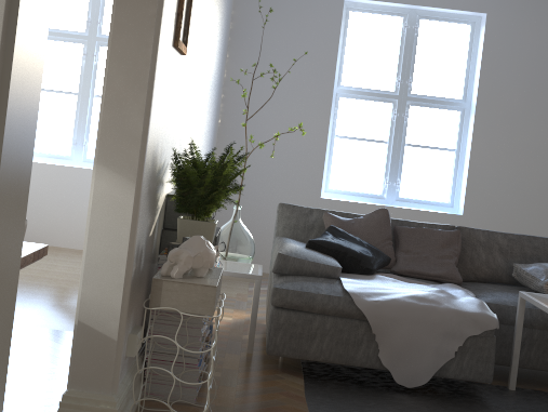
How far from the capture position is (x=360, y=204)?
818 centimetres

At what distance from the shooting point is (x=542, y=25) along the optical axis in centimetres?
809

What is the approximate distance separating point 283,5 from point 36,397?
5.04 metres

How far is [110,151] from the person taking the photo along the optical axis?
3.28 metres

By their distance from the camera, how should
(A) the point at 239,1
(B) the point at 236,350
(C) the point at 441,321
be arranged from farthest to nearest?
(A) the point at 239,1 > (B) the point at 236,350 > (C) the point at 441,321

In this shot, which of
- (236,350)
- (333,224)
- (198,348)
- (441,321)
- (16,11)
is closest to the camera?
(16,11)

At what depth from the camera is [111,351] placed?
3324 mm

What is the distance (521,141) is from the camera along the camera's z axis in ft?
26.7

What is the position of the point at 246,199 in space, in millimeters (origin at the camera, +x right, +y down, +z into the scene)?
(-232, -57, 8169)

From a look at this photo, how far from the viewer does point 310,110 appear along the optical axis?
8.13 meters

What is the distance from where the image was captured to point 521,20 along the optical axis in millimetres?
8083

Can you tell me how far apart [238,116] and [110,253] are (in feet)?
16.1

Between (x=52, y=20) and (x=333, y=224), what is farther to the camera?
(x=52, y=20)

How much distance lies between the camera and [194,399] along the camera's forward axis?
3975mm

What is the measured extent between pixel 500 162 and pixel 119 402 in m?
5.47

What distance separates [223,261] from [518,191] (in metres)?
3.64

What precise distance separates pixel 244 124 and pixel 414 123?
2.99 m

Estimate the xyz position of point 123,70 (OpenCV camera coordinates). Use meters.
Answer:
(-0.52, -0.47, 3.26)

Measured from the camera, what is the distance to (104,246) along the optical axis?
3301 mm

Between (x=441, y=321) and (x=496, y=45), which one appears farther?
(x=496, y=45)

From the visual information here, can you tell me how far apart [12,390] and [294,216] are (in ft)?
8.07

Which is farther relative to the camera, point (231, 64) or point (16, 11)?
point (231, 64)

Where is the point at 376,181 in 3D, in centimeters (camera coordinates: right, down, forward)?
(89, -22, 842)
